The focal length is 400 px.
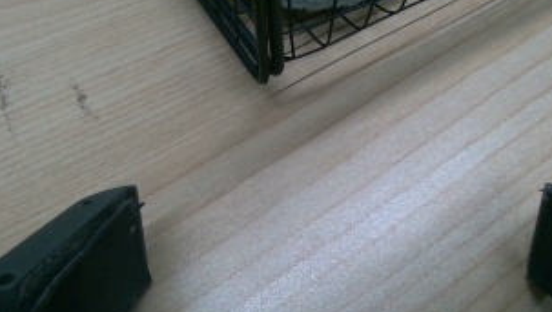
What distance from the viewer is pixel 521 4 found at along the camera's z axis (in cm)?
14.0

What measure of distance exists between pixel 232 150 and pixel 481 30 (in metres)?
0.095

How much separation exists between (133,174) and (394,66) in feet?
0.285

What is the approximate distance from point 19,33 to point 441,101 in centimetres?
14.5

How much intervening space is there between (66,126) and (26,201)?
0.025m

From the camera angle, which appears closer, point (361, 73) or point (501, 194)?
point (501, 194)

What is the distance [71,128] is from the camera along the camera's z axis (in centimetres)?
12.3

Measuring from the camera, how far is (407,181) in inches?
4.25

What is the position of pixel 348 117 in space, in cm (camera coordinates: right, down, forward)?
(2.2, -1.1, 11.9)

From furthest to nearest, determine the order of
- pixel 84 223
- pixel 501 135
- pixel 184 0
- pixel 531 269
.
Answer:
pixel 184 0
pixel 501 135
pixel 531 269
pixel 84 223

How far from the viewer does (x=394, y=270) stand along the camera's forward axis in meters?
0.096

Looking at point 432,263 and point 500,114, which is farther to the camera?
point 500,114

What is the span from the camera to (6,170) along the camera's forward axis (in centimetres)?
11.6

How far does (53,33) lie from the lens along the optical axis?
14.3 cm

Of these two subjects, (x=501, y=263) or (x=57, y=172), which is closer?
(x=501, y=263)

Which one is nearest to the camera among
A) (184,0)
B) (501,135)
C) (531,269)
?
(531,269)

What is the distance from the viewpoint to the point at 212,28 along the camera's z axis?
141mm

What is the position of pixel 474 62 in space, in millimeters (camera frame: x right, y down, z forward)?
(65, -30, 127)

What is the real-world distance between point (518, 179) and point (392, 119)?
0.127 feet

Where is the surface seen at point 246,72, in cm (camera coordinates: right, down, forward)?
(-0.9, -2.7, 13.1)

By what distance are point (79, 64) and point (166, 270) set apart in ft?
0.258

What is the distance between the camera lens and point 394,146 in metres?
0.113

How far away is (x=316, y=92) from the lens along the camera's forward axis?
125mm
